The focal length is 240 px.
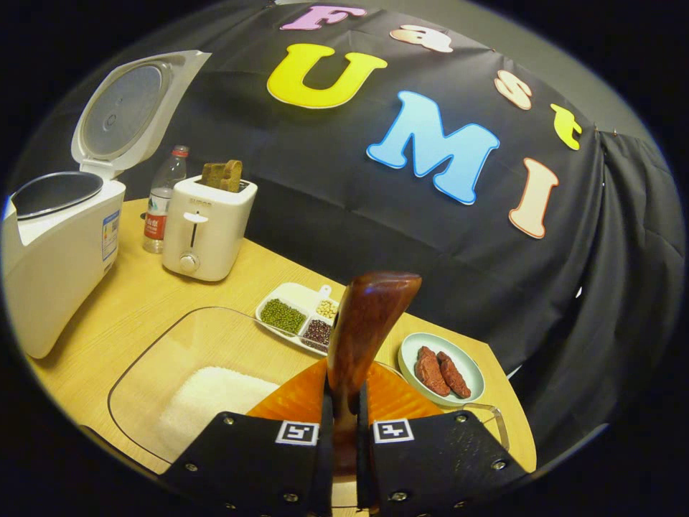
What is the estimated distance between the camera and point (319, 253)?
0.63 metres

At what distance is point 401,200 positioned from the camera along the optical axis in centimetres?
58.2

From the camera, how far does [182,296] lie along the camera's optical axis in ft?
0.90

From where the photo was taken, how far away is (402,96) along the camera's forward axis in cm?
48.8

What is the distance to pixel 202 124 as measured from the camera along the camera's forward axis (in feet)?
1.57

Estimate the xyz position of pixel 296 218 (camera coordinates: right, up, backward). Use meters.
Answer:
(-0.126, 0.119, -0.595)

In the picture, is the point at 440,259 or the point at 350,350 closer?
the point at 350,350

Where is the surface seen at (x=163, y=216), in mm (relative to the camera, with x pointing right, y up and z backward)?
(-287, 78, -281)

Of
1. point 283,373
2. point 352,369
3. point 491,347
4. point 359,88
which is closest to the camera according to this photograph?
point 352,369

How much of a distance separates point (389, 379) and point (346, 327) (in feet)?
0.18

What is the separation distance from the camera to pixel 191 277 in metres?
0.32

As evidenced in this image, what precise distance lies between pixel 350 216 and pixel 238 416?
570mm

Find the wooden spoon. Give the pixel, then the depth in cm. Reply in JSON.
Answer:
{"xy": [364, 330], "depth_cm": 8.1}

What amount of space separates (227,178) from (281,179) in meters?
0.27

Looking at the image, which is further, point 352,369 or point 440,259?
point 440,259

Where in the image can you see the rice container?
[169, 373]

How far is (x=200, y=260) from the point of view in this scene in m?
0.29

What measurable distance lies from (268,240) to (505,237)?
27.74 inches

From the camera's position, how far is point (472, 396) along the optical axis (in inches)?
11.22
